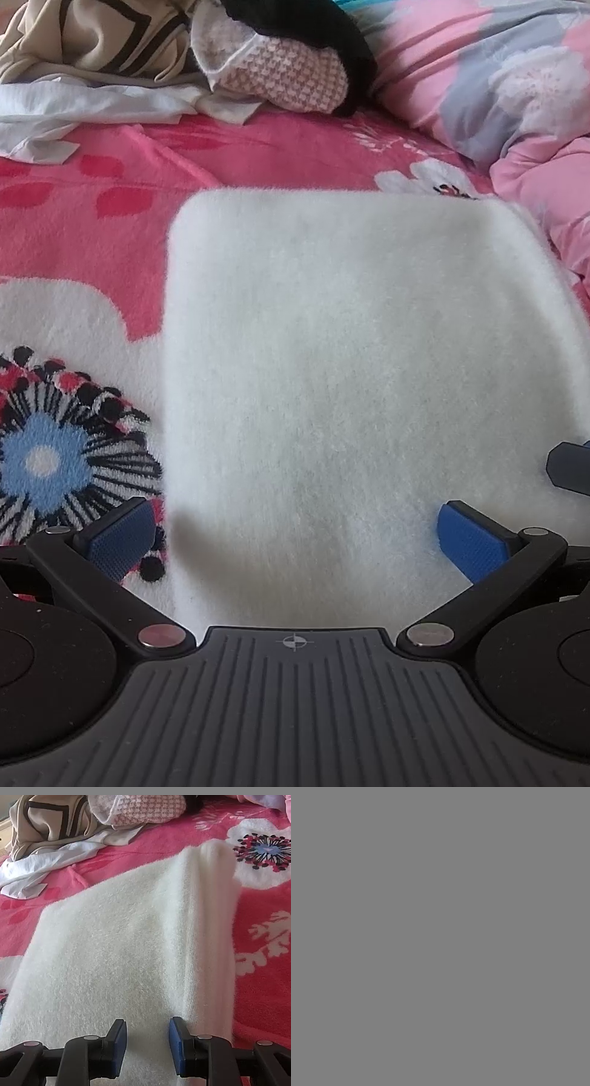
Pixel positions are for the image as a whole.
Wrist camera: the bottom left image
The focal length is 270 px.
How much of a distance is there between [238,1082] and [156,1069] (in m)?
0.07

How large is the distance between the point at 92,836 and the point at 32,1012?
0.50m

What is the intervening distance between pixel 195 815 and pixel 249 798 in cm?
12.7

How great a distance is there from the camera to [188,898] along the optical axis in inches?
7.82

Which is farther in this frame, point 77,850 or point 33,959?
point 77,850

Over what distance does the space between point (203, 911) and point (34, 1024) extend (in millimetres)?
152

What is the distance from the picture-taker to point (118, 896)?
0.803 ft

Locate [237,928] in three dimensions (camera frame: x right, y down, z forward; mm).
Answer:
(93, -13, 269)

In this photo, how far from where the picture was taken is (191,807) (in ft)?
1.76

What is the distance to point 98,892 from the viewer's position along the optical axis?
26.6cm

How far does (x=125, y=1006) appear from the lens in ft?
0.52

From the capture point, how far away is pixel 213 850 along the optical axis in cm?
23.8

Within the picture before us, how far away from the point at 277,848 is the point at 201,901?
0.866ft

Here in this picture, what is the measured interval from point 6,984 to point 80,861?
1.021 feet

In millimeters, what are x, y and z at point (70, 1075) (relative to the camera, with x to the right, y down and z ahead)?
(-21, 36, 67)

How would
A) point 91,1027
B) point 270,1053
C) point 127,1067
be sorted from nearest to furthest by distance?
point 270,1053 → point 127,1067 → point 91,1027

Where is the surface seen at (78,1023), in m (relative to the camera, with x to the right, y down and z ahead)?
(-0.044, 0.054, 0.171)

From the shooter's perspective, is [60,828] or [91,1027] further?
[60,828]

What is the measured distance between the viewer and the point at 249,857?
0.37 m

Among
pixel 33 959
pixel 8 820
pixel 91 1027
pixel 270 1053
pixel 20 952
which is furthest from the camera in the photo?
pixel 8 820

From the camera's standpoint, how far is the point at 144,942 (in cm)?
19.5

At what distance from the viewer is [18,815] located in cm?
54.9

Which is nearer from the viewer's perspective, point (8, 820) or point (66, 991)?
point (66, 991)
